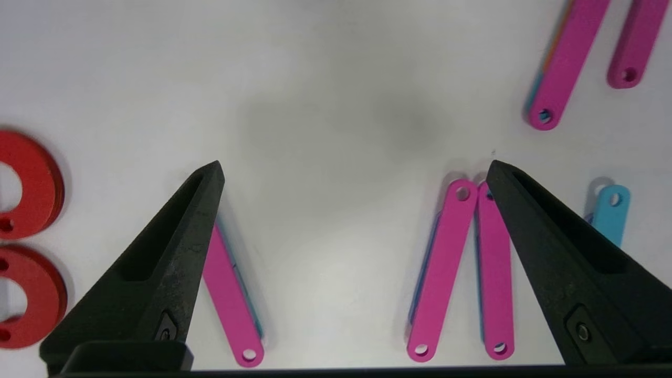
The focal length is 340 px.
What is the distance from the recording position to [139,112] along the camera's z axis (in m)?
0.214

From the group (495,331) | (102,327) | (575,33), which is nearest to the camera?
(102,327)

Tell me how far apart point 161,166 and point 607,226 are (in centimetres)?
29.8

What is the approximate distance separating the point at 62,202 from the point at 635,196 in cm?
38.6

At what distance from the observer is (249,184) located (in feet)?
0.729

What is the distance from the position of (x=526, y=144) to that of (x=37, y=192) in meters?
0.317

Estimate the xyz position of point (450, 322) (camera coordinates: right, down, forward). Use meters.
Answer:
(0.085, 0.097, 0.241)

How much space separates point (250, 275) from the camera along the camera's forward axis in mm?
231

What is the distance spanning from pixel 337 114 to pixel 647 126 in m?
0.208

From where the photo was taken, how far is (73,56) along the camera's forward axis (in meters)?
0.208

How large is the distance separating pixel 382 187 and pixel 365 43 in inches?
3.61

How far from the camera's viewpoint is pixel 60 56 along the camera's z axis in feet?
0.680

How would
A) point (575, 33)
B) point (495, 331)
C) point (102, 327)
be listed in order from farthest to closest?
1. point (495, 331)
2. point (575, 33)
3. point (102, 327)

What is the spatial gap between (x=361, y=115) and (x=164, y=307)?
0.556ft

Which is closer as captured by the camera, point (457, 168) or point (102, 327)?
point (102, 327)

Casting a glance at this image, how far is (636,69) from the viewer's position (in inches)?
8.36

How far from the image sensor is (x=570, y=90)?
0.210 metres

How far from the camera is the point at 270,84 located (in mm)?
213

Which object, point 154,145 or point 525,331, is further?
point 525,331

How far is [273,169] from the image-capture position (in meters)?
0.221

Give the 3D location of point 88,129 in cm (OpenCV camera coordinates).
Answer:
(-15.6, -3.6, 21.4)

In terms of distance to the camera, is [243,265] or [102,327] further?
[243,265]

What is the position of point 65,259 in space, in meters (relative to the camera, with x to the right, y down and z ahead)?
(-0.180, 0.049, 0.226)
